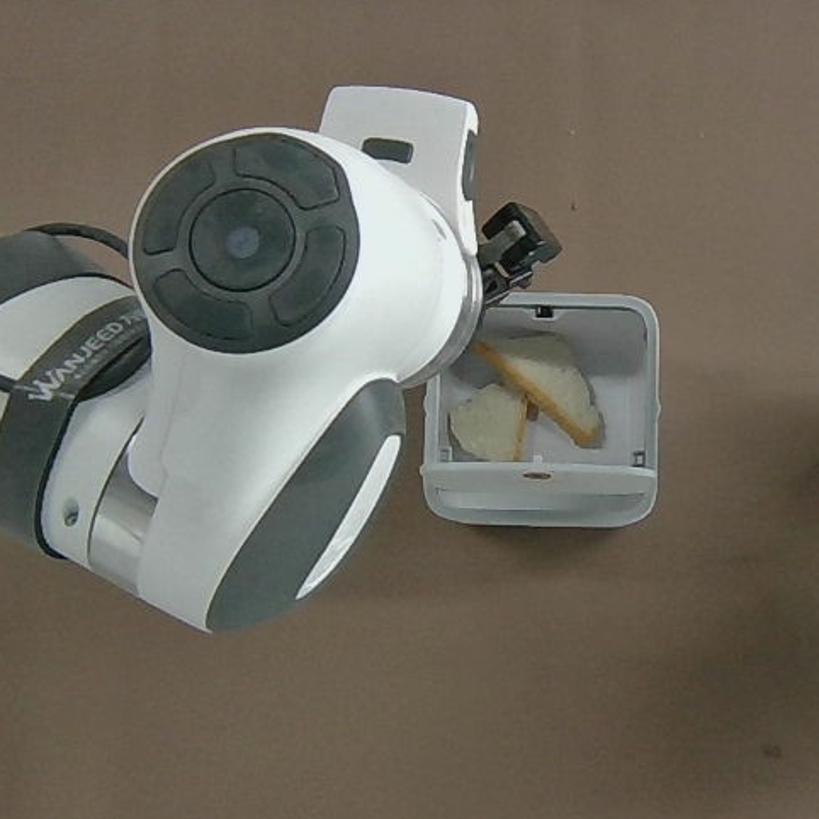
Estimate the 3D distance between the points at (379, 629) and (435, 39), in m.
0.46
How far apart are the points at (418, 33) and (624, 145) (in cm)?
18.7
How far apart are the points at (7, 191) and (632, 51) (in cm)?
49.7
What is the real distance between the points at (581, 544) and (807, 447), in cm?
18.7
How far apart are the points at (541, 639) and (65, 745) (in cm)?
35.0
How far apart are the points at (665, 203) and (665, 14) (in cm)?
15.8
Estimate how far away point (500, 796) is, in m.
0.85
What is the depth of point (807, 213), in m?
0.90
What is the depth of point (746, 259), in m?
0.90
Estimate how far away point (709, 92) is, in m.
0.92
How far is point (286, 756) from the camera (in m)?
0.85
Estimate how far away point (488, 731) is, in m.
0.85
